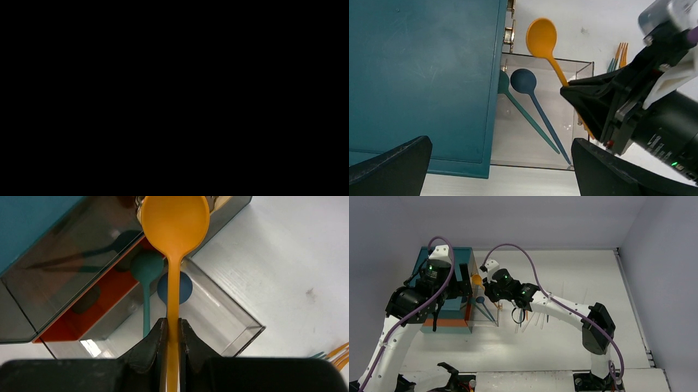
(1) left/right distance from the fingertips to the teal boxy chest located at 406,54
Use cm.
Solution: Left: 10.2 cm.
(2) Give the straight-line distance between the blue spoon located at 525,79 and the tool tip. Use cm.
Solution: 25.0 cm.
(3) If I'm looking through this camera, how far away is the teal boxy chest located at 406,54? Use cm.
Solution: 25.0 cm.
